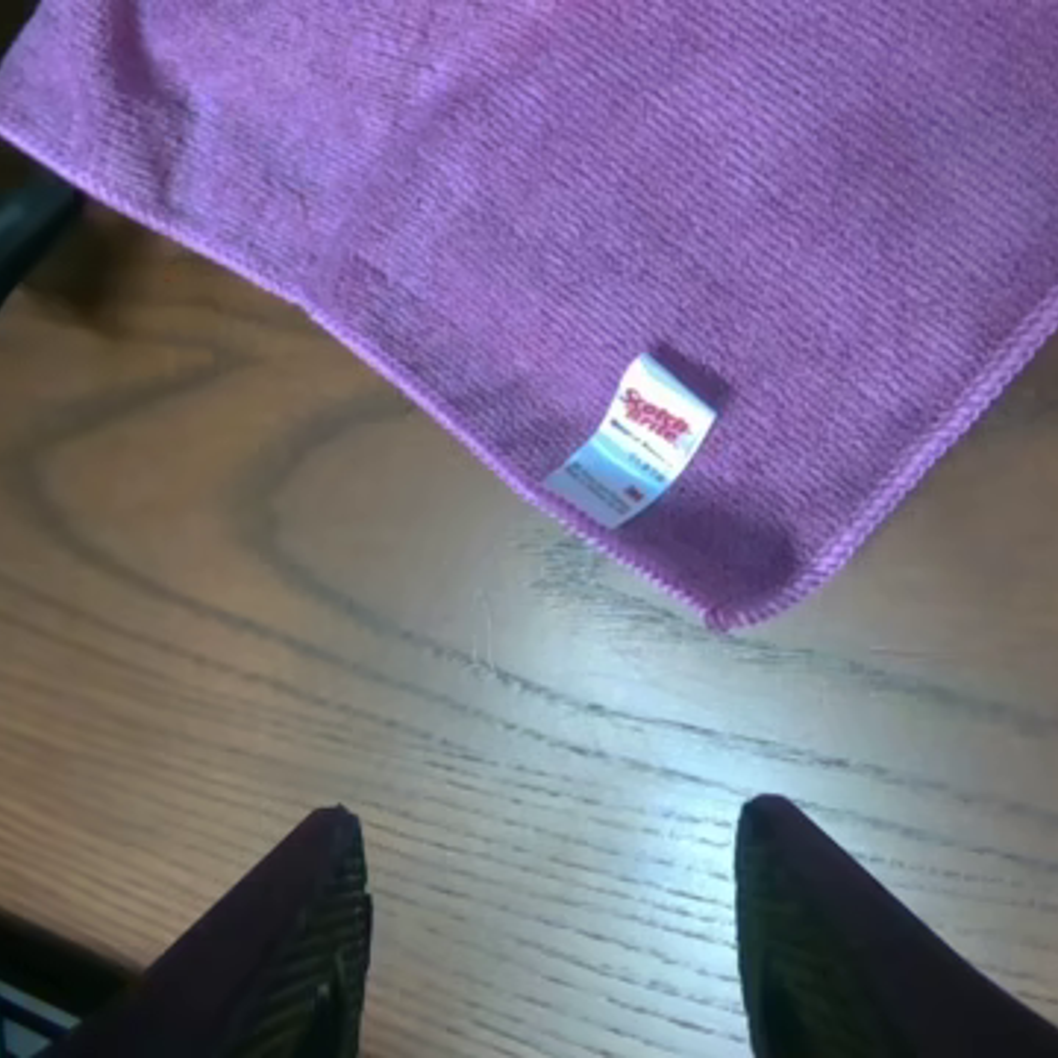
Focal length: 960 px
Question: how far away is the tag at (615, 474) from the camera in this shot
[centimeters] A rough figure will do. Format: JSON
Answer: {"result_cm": 21}

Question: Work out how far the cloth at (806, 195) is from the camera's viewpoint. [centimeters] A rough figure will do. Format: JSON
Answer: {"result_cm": 18}

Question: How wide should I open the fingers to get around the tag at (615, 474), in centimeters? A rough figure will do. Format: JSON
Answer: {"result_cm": 2}

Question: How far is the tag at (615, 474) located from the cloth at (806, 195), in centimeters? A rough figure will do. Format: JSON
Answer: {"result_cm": 7}

